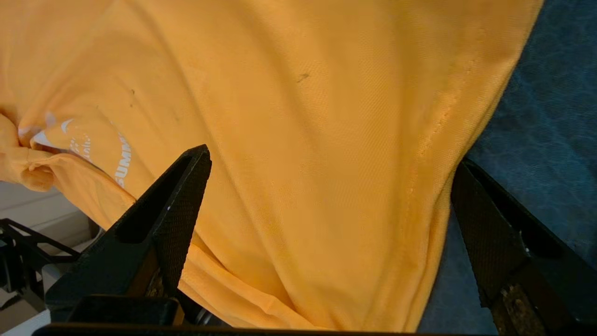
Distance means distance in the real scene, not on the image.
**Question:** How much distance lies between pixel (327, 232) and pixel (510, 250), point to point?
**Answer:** 3.6 in

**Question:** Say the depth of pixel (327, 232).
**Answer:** 6.3 in

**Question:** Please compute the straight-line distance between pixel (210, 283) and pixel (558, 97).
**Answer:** 8.8 in

